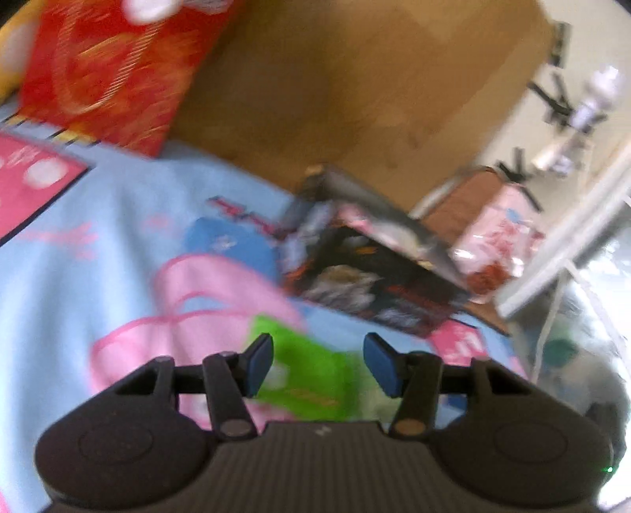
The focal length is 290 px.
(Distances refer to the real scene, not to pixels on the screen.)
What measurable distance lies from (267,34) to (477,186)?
0.42m

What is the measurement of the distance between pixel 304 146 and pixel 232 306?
28.0 centimetres

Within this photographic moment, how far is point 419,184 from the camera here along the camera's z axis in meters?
0.47

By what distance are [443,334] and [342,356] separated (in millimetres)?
222

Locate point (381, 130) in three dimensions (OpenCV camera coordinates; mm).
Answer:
(84, -203, 385)

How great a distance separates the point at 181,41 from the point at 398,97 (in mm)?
287

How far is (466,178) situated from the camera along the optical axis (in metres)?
0.46

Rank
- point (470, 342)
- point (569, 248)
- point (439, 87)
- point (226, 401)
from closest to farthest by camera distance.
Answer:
1. point (226, 401)
2. point (439, 87)
3. point (470, 342)
4. point (569, 248)

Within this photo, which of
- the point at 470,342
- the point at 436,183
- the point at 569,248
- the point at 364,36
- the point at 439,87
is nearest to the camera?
the point at 364,36

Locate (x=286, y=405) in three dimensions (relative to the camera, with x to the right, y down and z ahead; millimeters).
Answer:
(-22, 81, 164)

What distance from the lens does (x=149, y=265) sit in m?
0.17

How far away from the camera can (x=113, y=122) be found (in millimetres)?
209

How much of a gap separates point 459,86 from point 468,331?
38.1 cm

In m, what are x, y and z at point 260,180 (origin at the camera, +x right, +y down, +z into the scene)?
(-0.080, -0.115, 0.357)

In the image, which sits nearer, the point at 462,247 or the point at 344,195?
the point at 344,195

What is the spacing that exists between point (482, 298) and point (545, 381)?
33.1cm

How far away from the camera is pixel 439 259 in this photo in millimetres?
361

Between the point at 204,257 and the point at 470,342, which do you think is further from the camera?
the point at 470,342

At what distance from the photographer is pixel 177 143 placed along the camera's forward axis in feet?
1.00

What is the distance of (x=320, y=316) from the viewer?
25.0 cm

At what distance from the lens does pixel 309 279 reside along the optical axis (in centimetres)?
24.0

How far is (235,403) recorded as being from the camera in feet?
0.22
